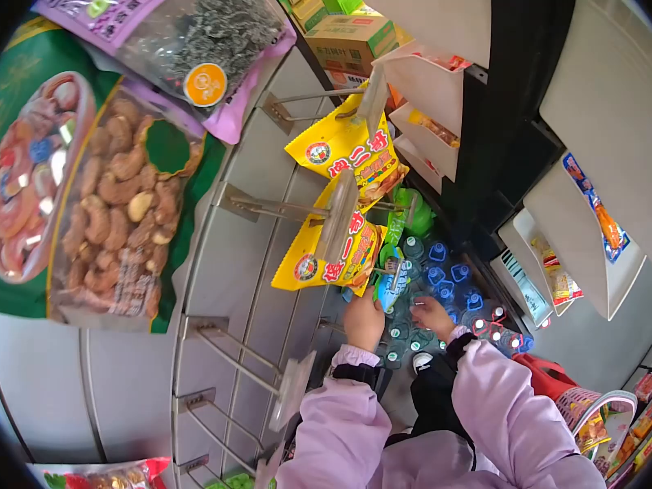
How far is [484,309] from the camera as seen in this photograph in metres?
0.882

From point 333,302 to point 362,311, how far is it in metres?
0.149

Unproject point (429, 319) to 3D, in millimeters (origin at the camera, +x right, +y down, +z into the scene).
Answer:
(199, 147, 443)

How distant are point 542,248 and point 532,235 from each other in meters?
0.050

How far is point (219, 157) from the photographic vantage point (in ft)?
0.630

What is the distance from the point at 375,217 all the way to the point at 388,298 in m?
0.201

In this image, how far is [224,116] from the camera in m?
0.175

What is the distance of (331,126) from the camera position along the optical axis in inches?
9.41

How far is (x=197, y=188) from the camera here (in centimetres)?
17.6

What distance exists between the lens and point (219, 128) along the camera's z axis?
0.567 feet

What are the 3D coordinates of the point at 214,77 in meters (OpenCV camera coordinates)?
(-0.084, -0.123, 0.143)

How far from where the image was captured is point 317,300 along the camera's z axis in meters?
0.457

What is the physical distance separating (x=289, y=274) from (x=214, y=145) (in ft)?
0.428

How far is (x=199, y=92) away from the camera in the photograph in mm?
141

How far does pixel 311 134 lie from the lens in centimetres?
24.0

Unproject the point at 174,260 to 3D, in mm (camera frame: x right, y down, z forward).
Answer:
(-117, 13, 169)

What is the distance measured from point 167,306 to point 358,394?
0.789 feet

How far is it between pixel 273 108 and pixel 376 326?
0.335 metres

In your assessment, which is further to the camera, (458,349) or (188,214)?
(458,349)
